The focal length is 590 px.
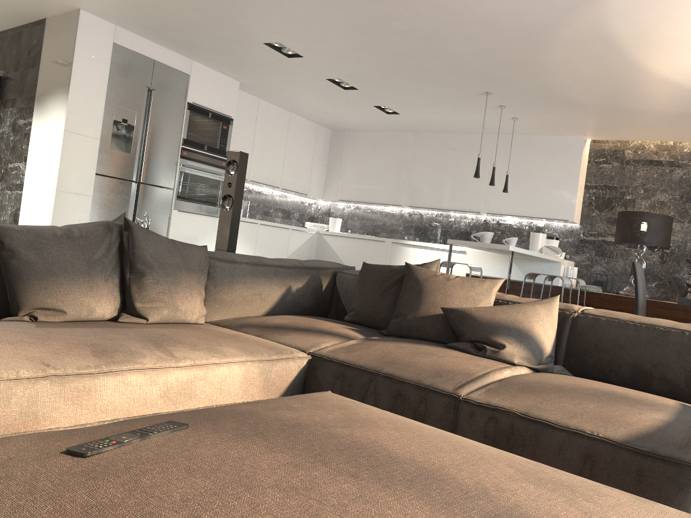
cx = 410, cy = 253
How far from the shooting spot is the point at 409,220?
8441 millimetres

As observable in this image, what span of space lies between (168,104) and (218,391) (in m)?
4.77

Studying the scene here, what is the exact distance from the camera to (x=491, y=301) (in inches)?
104

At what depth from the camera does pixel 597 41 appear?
4.25 metres

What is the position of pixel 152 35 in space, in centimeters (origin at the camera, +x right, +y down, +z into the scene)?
(-236, -199, 544)

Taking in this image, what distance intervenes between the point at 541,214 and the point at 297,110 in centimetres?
341

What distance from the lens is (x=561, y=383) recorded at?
1.96 meters

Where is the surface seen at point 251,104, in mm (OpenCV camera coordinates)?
(-1941, -1808, 7236)

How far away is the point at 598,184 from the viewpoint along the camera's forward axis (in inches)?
288

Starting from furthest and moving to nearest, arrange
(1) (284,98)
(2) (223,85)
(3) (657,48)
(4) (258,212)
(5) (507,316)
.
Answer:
(4) (258,212), (1) (284,98), (2) (223,85), (3) (657,48), (5) (507,316)

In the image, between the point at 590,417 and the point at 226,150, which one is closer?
the point at 590,417

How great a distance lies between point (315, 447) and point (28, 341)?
109 cm

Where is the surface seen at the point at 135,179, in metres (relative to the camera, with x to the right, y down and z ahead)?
(-2.61, -0.70, 5.63)

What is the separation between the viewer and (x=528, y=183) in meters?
7.36

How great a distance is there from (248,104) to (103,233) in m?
5.38

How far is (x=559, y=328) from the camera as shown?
247cm

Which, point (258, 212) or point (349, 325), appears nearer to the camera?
point (349, 325)

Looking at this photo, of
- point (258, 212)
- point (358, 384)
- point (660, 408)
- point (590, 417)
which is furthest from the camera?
point (258, 212)

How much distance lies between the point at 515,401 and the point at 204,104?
5508 millimetres

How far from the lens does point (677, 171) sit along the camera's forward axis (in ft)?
22.7

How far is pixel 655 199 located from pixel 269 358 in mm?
6085

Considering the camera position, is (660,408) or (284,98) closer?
(660,408)

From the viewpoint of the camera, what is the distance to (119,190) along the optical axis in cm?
550
